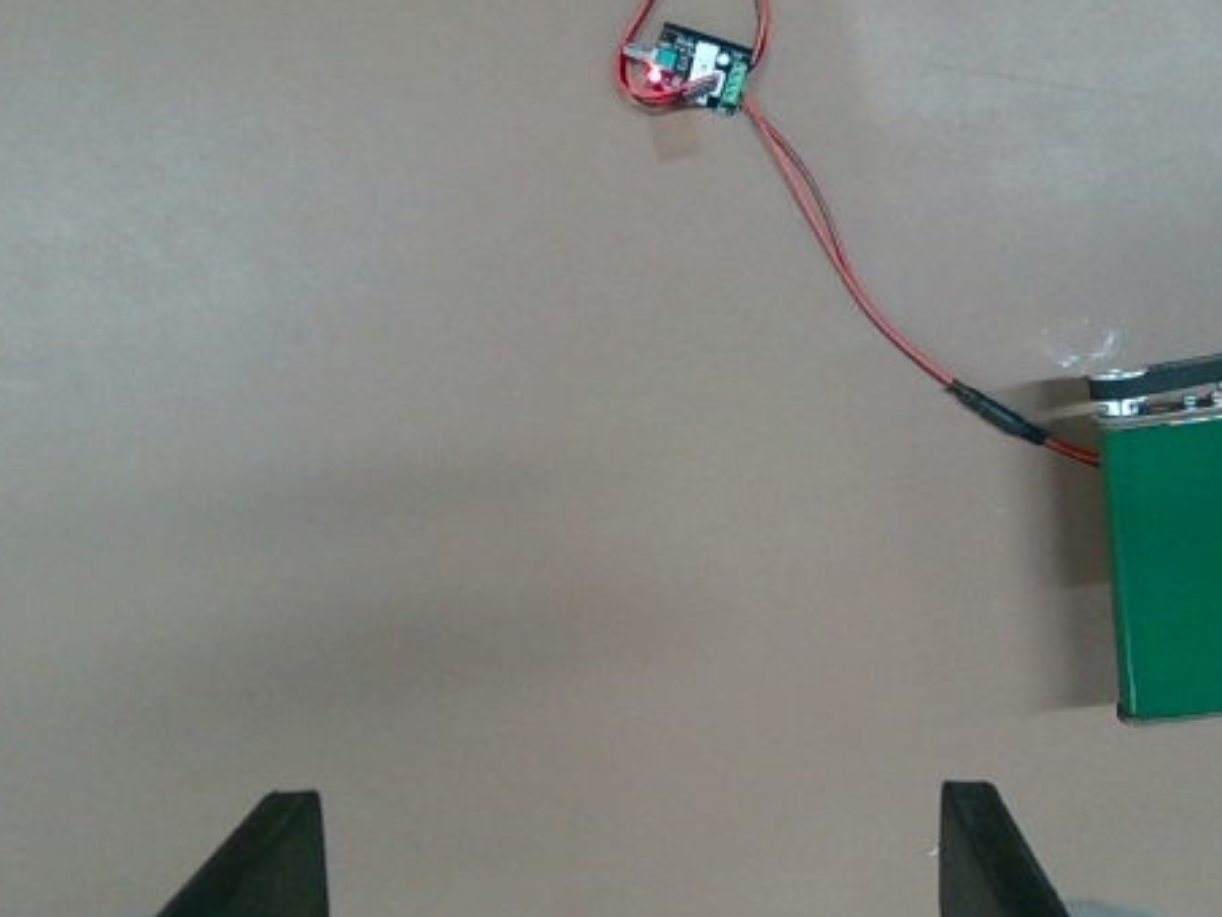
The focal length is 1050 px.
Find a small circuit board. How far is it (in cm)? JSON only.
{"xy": [686, 55], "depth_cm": 53.8}
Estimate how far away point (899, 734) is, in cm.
59.9
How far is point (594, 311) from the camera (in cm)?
56.9
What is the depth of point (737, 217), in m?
0.559
